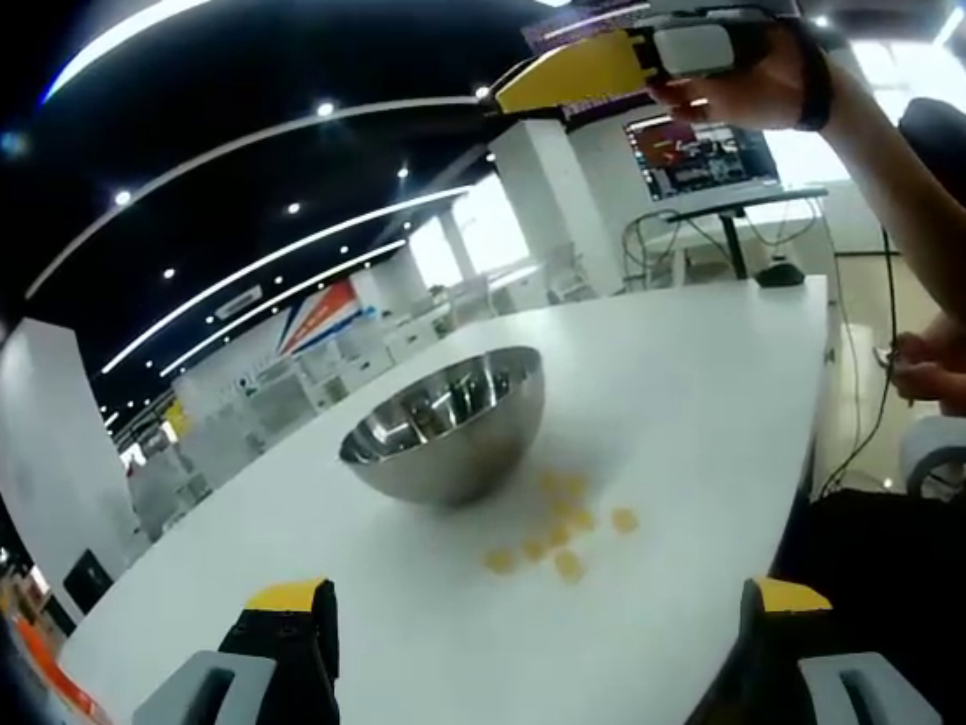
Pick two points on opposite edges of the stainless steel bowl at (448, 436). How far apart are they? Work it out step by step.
Actual span ≈ 15.4 cm
Opposite edges: (368, 483), (543, 387)
Span in pixels = √((543 − 368)² + (483 − 387)²) = 200 px
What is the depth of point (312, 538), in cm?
35.4
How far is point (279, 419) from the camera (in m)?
1.94
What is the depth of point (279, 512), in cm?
45.6
